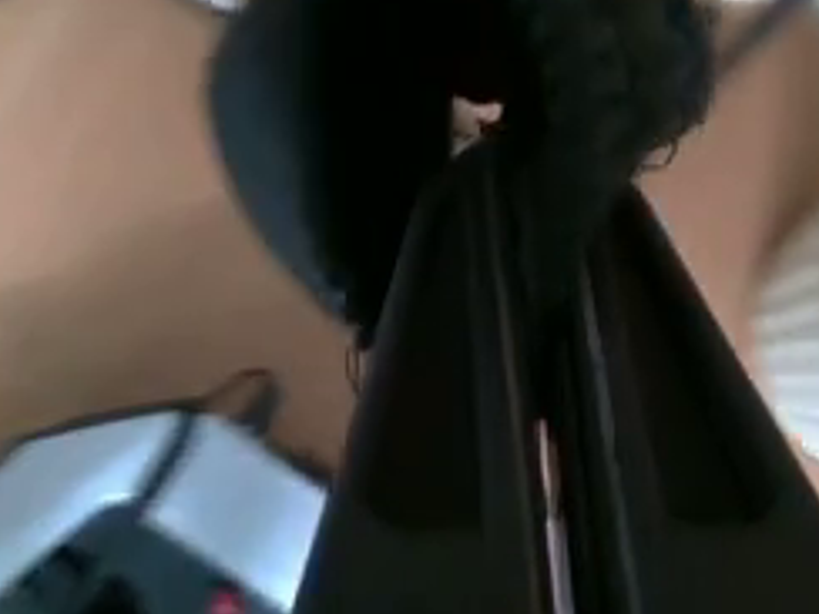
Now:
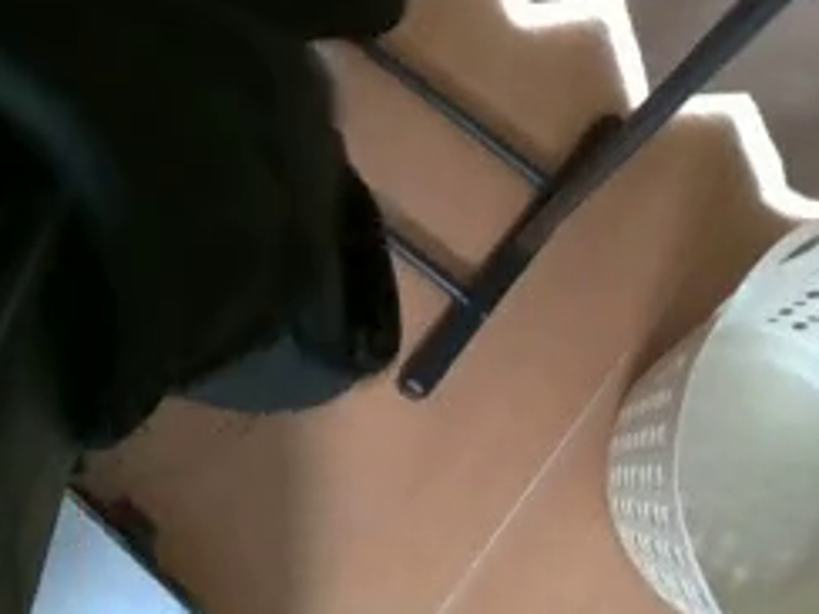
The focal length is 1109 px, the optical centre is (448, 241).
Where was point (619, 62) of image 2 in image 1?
out of view
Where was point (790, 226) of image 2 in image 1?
out of view
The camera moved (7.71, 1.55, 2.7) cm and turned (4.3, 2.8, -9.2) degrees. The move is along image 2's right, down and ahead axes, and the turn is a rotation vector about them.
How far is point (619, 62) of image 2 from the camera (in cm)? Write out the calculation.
Match in image 1: out of view, so can't triangulate
Estimated depth ≈ 136.6 cm
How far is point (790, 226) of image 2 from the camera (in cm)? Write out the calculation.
Match in image 1: out of view, so can't triangulate
Estimated depth ≈ 136.8 cm
